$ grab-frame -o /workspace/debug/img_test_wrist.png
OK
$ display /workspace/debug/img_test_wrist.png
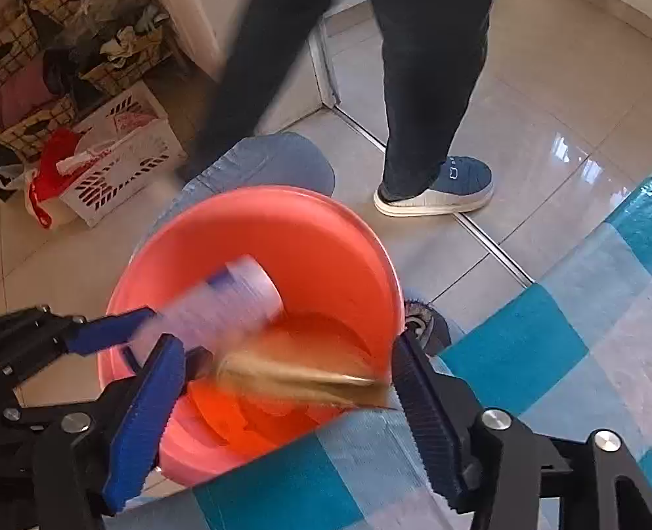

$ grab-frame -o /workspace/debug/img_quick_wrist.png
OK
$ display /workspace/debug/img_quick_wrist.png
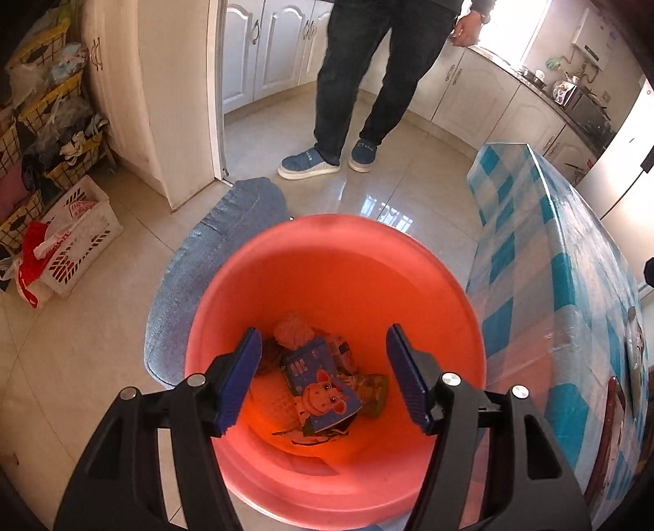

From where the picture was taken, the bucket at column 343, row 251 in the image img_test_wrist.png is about 29.9 centimeters away.
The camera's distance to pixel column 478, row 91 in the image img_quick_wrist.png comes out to 106.9 centimeters.
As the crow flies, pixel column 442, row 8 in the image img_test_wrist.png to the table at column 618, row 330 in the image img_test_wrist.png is 40.3 centimeters.
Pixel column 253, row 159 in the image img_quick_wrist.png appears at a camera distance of 96.4 centimeters.
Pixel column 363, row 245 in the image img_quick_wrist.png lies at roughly 19.9 centimeters from the camera.
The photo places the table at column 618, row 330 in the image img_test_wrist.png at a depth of 14.7 centimeters.
